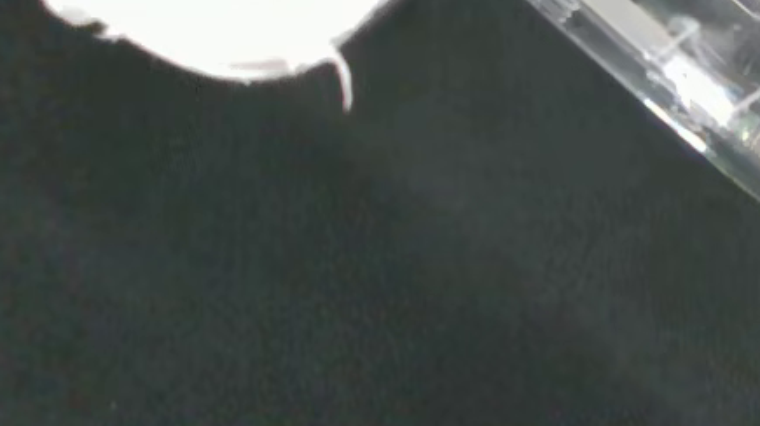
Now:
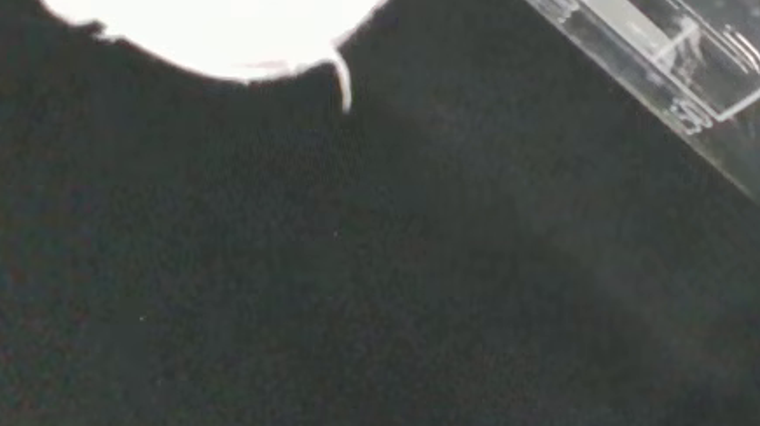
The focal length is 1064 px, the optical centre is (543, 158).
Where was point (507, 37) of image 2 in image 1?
[510, 99]
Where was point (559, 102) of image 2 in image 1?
[569, 165]
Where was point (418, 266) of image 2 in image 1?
[415, 346]
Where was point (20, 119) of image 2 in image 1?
out of view
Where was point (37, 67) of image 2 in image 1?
[14, 140]
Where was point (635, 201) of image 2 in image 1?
[657, 272]
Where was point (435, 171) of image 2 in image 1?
[434, 242]
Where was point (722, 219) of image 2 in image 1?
[758, 291]
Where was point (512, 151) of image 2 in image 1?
[518, 219]
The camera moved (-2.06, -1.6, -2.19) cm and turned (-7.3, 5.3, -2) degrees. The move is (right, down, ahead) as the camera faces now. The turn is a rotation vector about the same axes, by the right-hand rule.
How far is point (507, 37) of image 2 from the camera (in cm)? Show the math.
Match in image 1: (510, 99)
Lens distortion: small
With the camera's turn undone = (510, 99) rotated by (7.3, -5.3, 2) degrees = (414, -43)
Disparity in x = 414 − 507 = -93 px
Pixels from centre = 414 − 543 = -129 px
Depth = (focal length × move right − pixels from centre × move ahead) / disparity = (1064 × (-2.06) − (-129) × (-2.19)) / (-93) = (-2191.84 − 282.51) / (-93) = -2474.35 / (-93) = 26.6 cm
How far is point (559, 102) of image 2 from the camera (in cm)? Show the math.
Match in image 1: (569, 165)
Lens distortion: small
With the camera's turn undone = (569, 165) rotated by (7.3, -5.3, 2) degrees = (472, 28)
Disparity in x = 472 − 559 = -87 px
Pixels from centre = 472 − 543 = -71 px
Depth = (focal length × move right − pixels from centre × move ahead) / disparity = (1064 × (-2.06) − (-71) × (-2.19)) / (-87) = (-2191.84 − 155.49) / (-87) = -2347.33 / (-87) = 27.0 cm
